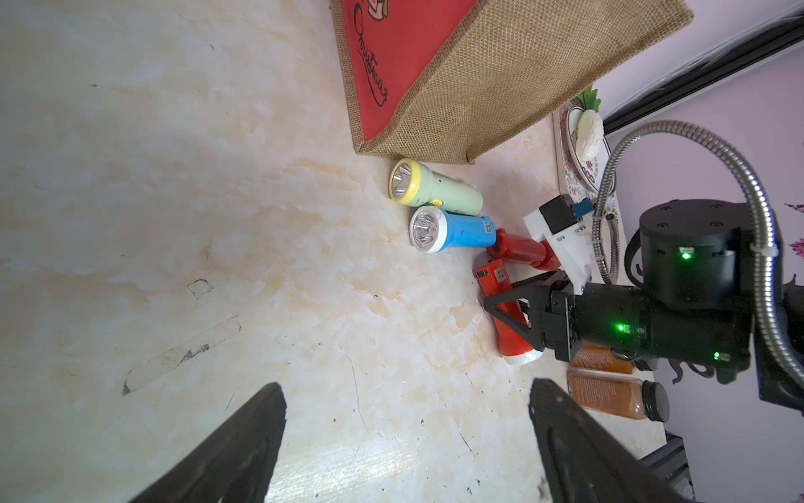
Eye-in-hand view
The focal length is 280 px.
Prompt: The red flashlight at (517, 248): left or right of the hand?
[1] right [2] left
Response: 1

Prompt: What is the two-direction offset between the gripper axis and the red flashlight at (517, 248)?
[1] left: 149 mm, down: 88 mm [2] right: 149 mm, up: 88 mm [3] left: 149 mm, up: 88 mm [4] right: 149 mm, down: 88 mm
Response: 4

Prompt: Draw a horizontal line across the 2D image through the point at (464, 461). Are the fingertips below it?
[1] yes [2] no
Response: 2

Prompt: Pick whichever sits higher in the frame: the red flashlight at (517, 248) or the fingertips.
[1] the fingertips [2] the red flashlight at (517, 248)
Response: 2

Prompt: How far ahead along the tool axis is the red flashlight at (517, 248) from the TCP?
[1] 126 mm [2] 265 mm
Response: 2

